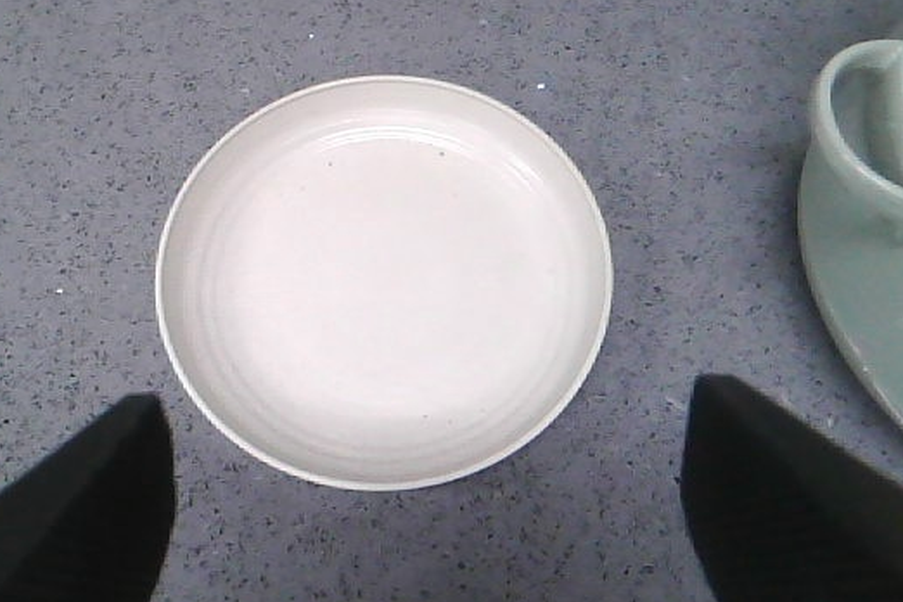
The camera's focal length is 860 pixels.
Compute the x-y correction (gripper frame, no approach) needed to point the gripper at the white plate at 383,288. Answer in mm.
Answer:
16 mm left / 94 mm down
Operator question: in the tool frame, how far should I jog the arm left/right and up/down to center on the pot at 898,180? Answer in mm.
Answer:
165 mm right / 23 mm down
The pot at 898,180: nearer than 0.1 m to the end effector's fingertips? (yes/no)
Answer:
no
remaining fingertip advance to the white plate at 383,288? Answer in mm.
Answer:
246 mm
